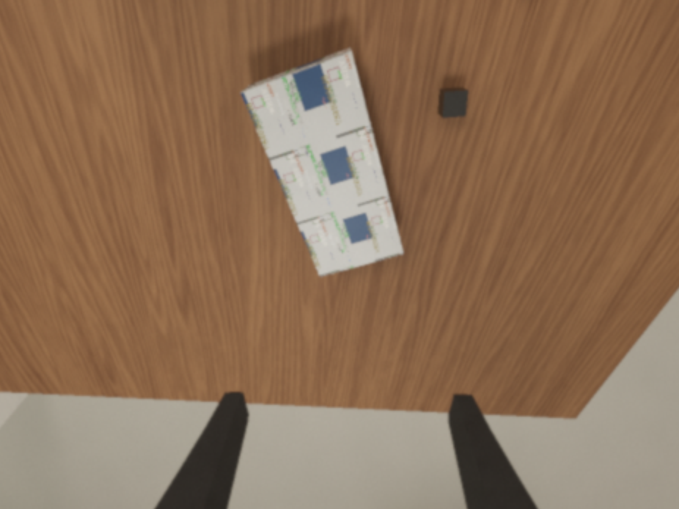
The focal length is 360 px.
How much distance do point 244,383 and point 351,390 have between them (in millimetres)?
165

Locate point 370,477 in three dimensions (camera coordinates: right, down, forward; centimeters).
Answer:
(16.9, 125.2, 190.0)

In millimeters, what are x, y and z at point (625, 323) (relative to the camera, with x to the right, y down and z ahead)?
(396, 98, 484)

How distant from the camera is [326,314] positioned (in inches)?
18.67

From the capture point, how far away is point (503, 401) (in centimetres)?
56.8

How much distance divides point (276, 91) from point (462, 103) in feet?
0.522

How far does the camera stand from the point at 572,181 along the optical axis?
38.5 centimetres

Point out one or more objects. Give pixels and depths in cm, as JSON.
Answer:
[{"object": "box", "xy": [326, 162], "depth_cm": 32.7}, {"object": "cube", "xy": [452, 101], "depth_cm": 32.9}]

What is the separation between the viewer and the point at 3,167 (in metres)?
0.379

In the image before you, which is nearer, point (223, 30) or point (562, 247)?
point (223, 30)

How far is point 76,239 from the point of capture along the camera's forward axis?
1.373ft

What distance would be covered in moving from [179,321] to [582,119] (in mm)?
510

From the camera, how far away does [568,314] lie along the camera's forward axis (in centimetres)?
47.6

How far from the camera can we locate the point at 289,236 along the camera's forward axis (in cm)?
41.7

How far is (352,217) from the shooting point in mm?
353

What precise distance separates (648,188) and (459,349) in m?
0.287
